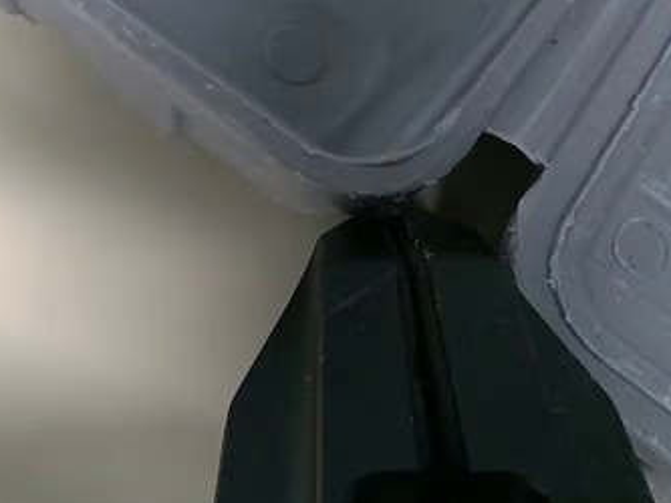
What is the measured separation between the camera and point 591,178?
8.8 centimetres

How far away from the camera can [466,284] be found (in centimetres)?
7.6

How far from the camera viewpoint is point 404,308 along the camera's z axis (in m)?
0.074

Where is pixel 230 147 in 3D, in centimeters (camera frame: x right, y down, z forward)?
(-1.1, -1.1, 8.6)

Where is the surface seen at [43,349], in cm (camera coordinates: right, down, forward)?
(-3.3, 1.1, 9.1)

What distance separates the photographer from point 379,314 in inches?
2.83

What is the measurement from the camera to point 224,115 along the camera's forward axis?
81 millimetres

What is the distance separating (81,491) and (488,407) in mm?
49

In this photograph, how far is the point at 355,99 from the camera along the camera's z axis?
96 millimetres

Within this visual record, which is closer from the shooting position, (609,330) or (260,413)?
(260,413)

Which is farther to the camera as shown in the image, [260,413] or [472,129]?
[472,129]

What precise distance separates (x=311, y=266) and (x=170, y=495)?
0.031 metres

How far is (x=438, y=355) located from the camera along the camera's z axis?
0.220ft

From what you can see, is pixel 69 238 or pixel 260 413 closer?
pixel 260 413

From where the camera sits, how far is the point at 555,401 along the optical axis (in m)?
0.065

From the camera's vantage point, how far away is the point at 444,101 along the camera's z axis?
0.304 feet

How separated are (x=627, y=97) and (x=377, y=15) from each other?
3.2 centimetres

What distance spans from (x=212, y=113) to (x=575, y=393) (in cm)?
4.4

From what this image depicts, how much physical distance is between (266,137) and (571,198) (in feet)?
0.111

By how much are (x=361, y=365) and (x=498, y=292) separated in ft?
0.058

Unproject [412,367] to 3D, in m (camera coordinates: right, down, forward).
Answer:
(0.006, 0.009, 0.067)
